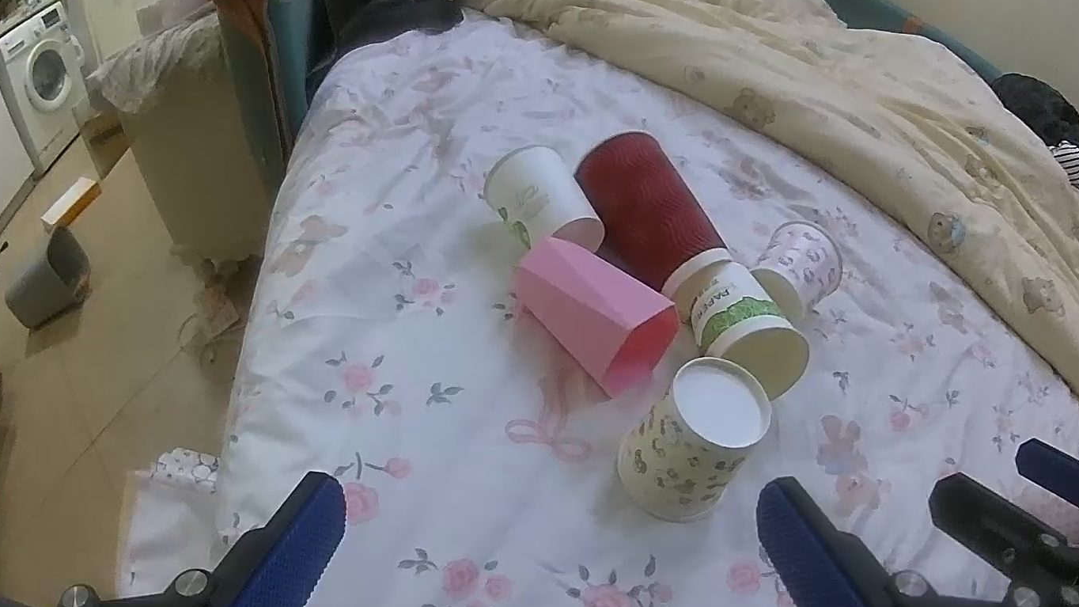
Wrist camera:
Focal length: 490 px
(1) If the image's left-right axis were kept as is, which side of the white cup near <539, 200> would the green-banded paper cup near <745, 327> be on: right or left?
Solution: right
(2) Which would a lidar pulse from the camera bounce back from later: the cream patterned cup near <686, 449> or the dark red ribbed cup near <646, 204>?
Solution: the dark red ribbed cup
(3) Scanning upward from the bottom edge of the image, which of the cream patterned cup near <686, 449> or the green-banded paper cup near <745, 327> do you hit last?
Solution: the green-banded paper cup
